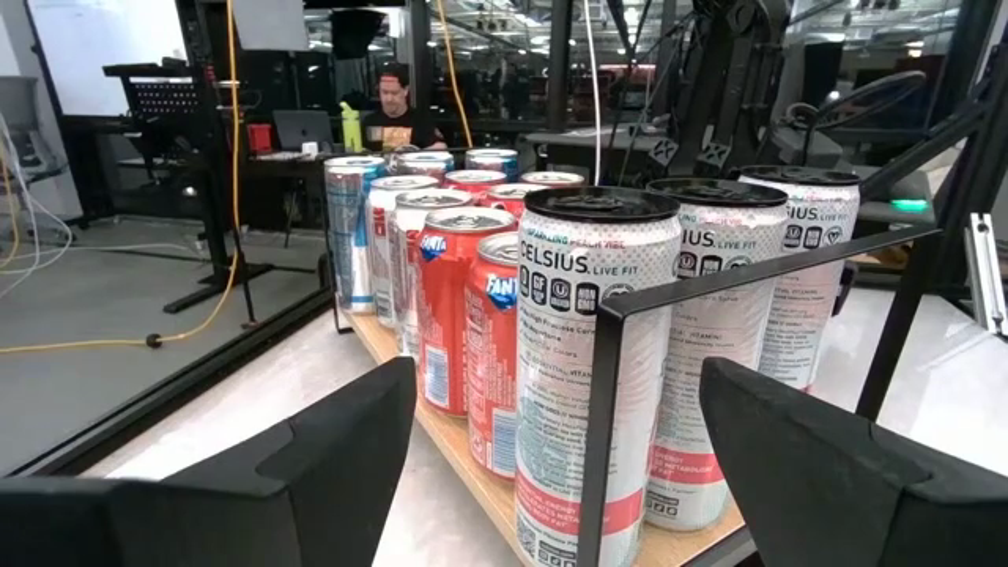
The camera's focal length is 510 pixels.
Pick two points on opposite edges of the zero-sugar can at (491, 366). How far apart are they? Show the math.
True size ~ 12.2 cm
Edges: (491, 237), (491, 471)
Size in pixels = 471 - 237 = 234 px
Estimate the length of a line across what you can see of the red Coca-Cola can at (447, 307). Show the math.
True size ~ 12.5 cm
Edges: (424, 398), (473, 209)
Size in pixels = sqrt((473 - 424)**2 + (398 - 209)**2) = 195 px
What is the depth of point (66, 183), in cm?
327.2
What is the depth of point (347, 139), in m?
2.28
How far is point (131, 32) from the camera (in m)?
2.88
